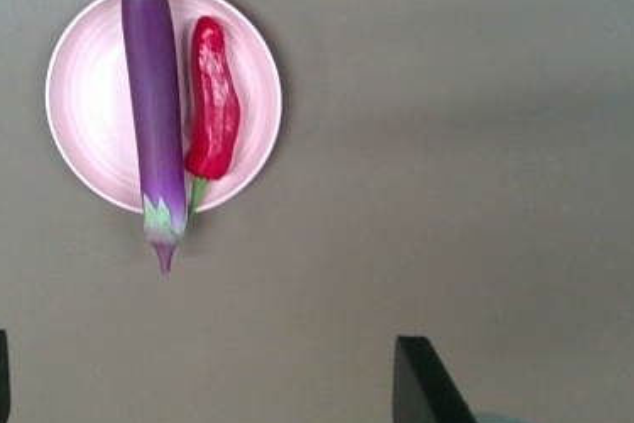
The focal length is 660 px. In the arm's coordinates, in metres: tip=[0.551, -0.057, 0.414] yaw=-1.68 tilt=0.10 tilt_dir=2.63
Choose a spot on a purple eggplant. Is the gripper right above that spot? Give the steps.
Purple eggplant: at (146, 10)
Spot straight below the gripper: (250, 114)
Offset right in the image ≈ -0.075 m
Offset up in the image ≈ 0.089 m
Image right, in the arm's axes = (cos(yaw), sin(yaw)) = (cos(-1.68), sin(-1.68)) = (-0.109, -0.994)
Image up, in the arm's axes = (-sin(yaw), cos(yaw)) = (0.994, -0.109)
Move = offset right · image right + offset up · image up = -0.075 · (-0.109, -0.994) + 0.089 · (0.994, -0.109) = (0.097, 0.065) m
Goal = tip + move = (0.551, -0.057) + (0.097, 0.065) = (0.648, 0.008) m
Length of the move = √(0.097² + 0.065²) = 0.117 m
Lined up (within 0.02 m)? 0.117 ≥ 0.02, so no
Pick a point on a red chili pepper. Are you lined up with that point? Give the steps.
Red chili pepper: at (217, 112)
Spot straight below the gripper: (250, 114)
Offset right in the image ≈ -0.025 m
Offset up in the image ≈ 0.008 m
Image right, in the arm's axes = (cos(yaw), sin(yaw)) = (cos(-1.68), sin(-1.68)) = (-0.109, -0.994)
Image up, in the arm's axes = (-sin(yaw), cos(yaw)) = (0.994, -0.109)
Move = offset right · image right + offset up · image up = -0.025 · (-0.109, -0.994) + 0.008 · (0.994, -0.109) = (0.011, 0.024) m
Goal = tip + move = (0.551, -0.057) + (0.011, 0.024) = (0.562, -0.033) m
Length of the move = √(0.011² + 0.024²) = 0.026 m
Lined up (within 0.02 m)? 0.026 ≥ 0.02, so no
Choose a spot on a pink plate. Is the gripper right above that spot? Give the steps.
Pink plate: at (90, 112)
Spot straight below the gripper: (250, 114)
Offset right in the image ≈ -0.138 m
Offset up in the image ≈ 0.004 m
Image right, in the arm's axes = (cos(yaw), sin(yaw)) = (cos(-1.68), sin(-1.68)) = (-0.109, -0.994)
Image up, in the arm's axes = (-sin(yaw), cos(yaw)) = (0.994, -0.109)
Move = offset right · image right + offset up · image up = -0.138 · (-0.109, -0.994) + 0.004 · (0.994, -0.109) = (0.019, 0.137) m
Goal = tip + move = (0.551, -0.057) + (0.019, 0.137) = (0.570, 0.080) m
Length of the move = √(0.019² + 0.137²) = 0.138 m
Lined up (within 0.02 m)? 0.138 ≥ 0.02, so no
